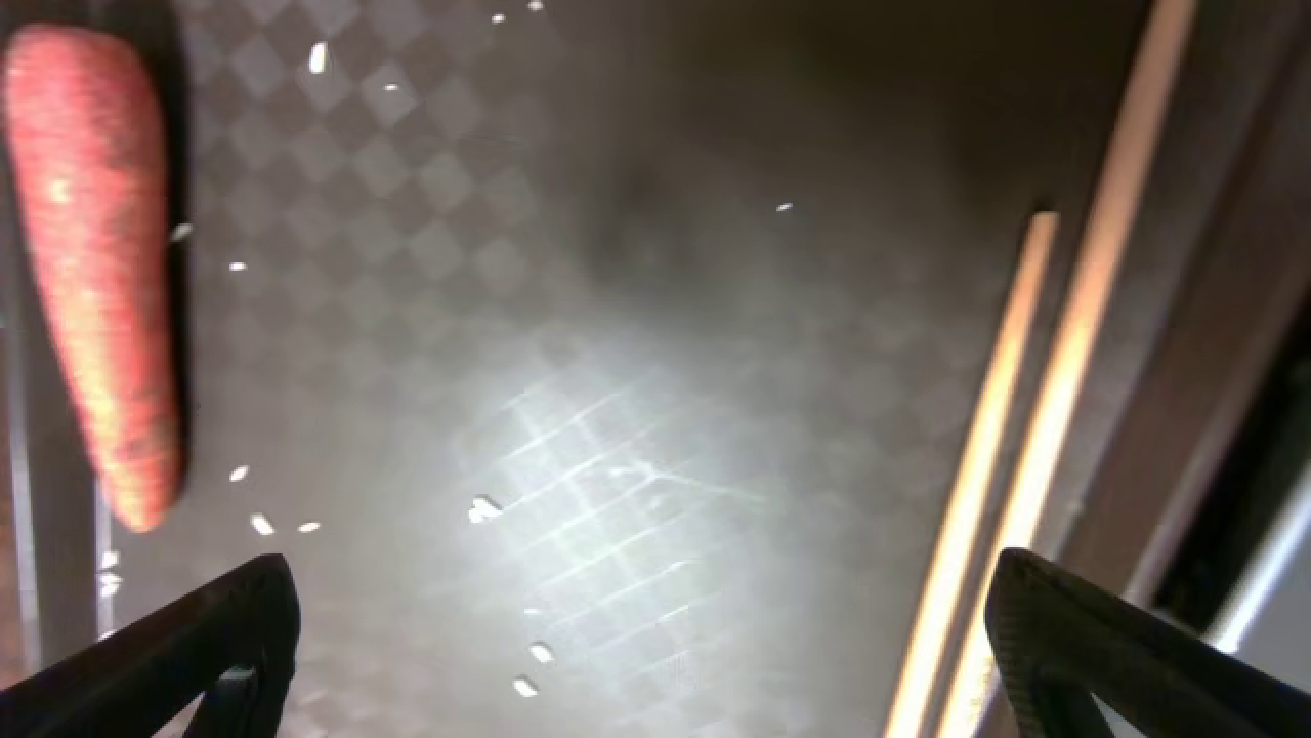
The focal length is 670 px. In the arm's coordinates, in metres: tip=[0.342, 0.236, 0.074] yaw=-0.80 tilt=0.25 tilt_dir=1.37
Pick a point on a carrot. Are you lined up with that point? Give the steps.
Carrot: pixel (78, 93)
Where the gripper would land: (695, 433)
Offset right in the picture: about -0.139 m
Offset up in the picture: about 0.082 m
Picture right, in the arm's axes = (cos(yaw), sin(yaw)) = (cos(-0.80), sin(-0.80)) = (0.697, -0.717)
Picture up, in the arm's axes = (-sin(yaw), cos(yaw)) = (0.717, 0.697)
Move = offset right * picture right + offset up * picture up = -0.139 * (0.697, -0.717) + 0.082 * (0.717, 0.697) = (-0.038, 0.157) m
Goal = tip + move = (0.342, 0.236) + (-0.038, 0.157) = (0.304, 0.393) m
Length of the move = sqrt((-0.038)^2 + 0.157^2) = 0.162 m
Lined up (within 0.02 m)? 0.162 >= 0.02, so no
